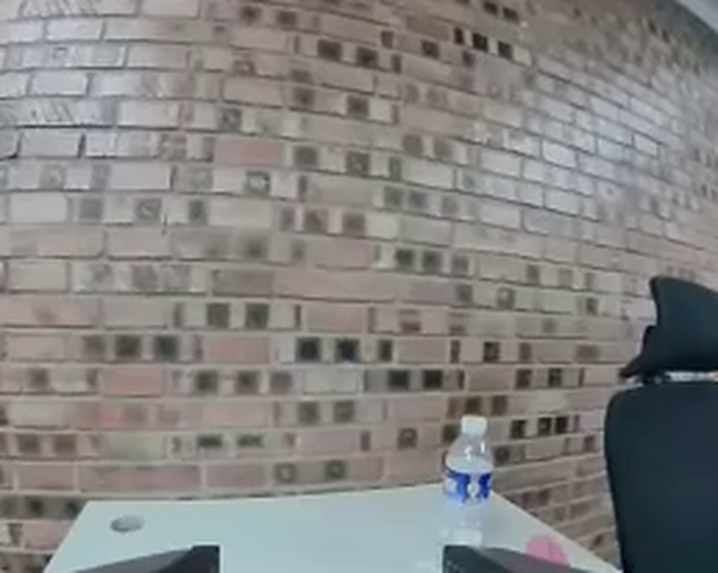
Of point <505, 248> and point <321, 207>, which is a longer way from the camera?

Point <505, 248>.

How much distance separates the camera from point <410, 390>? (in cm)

About 80.7 centimetres.

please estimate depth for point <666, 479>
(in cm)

About 52.5 centimetres.

